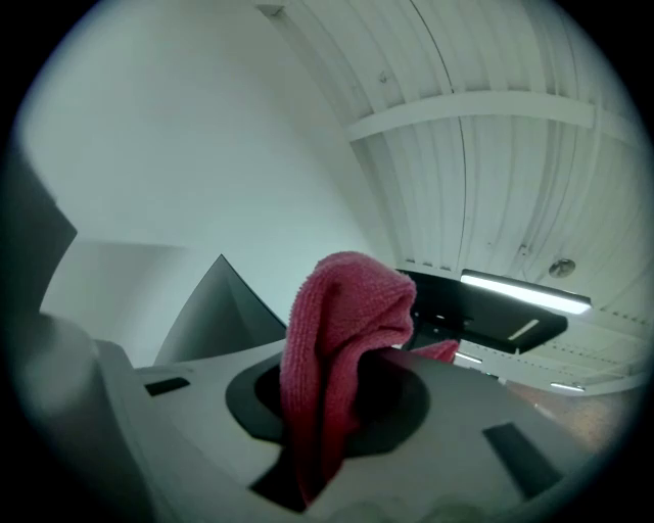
Verify: the surface at (265, 181) has smaller depth from the camera than the surface at (384, 232). Yes or no?
Yes
Quick one: depth of the surface at (358, 188)? Tell me briefly.
Approximately 110 cm.
Could you estimate how far the surface at (352, 178) is from the camera? Answer in a sentence.
Its depth is about 103 cm.
In this photo, does the surface at (429, 133) lie less than 40 cm from the point the shot was taken from? Yes or no?
No
What's the z-distance of the surface at (357, 247) from the camera? Answer in a sentence.
I'd say 123 cm.
Say the depth of the surface at (296, 177). Answer in a sentence.
The surface at (296, 177) sits about 75 cm away.
What is the direct line distance between the surface at (352, 178) and the surface at (384, 232)? Tell me briefly.
roughly 69 cm
